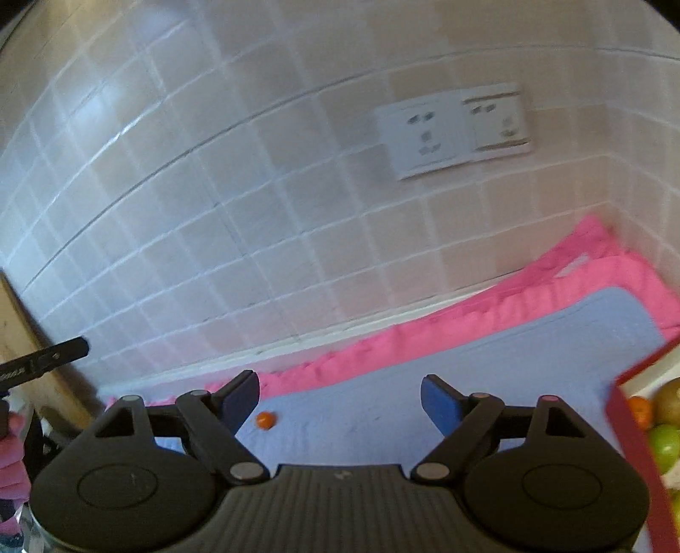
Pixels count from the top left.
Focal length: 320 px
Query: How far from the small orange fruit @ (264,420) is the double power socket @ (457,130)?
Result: Between the double power socket @ (457,130) and the small orange fruit @ (264,420), the distance is 0.422 meters.
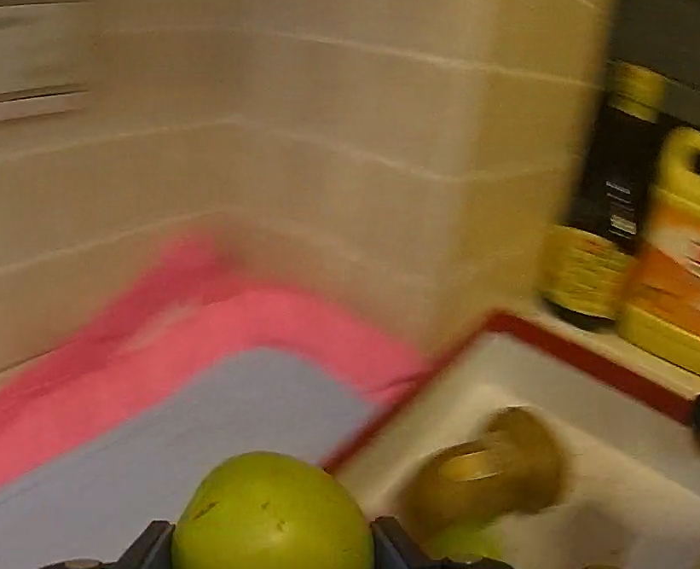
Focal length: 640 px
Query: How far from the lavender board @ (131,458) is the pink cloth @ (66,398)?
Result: Between the pink cloth @ (66,398) and the lavender board @ (131,458), the distance is 0.064 meters.
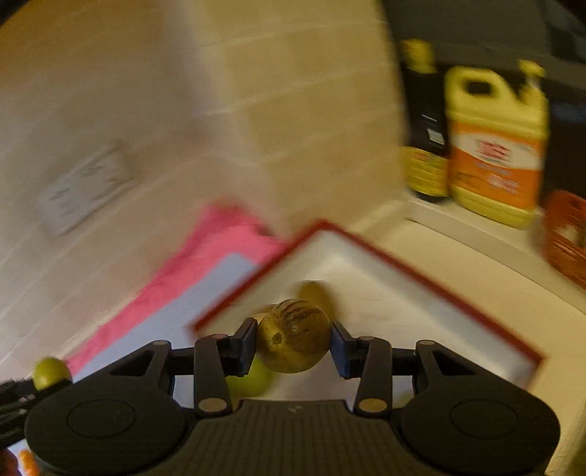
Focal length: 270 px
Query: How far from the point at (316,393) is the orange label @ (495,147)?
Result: Between the orange label @ (495,147) and the point at (316,393), the distance is 0.391 meters.
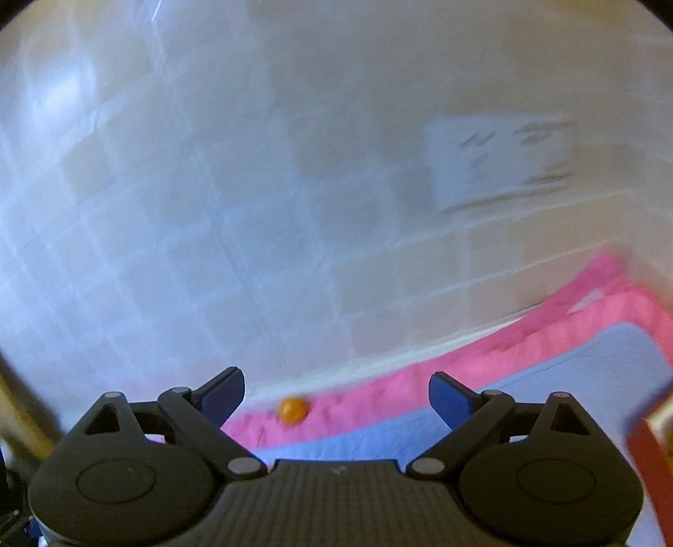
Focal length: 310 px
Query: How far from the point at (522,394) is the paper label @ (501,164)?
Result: Between the paper label @ (501,164) and the point at (522,394), the distance is 0.263 meters.
